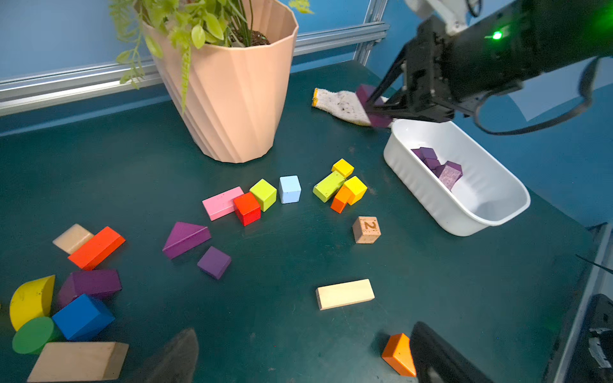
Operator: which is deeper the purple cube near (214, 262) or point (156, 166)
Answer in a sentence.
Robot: Measured from the camera, the farther of the purple cube near (214, 262) and point (156, 166) is point (156, 166).
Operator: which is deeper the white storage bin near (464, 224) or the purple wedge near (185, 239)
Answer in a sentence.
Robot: Measured from the camera, the farther of the white storage bin near (464, 224) and the purple wedge near (185, 239) is the white storage bin.
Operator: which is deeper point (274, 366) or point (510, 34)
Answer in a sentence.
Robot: Measured from the camera, the farther of point (274, 366) and point (510, 34) is point (274, 366).
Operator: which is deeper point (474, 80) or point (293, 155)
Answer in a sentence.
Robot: Measured from the camera, the farther of point (474, 80) and point (293, 155) is point (293, 155).
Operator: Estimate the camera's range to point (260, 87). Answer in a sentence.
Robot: Point (260, 87) sits 10.9 inches from the camera.
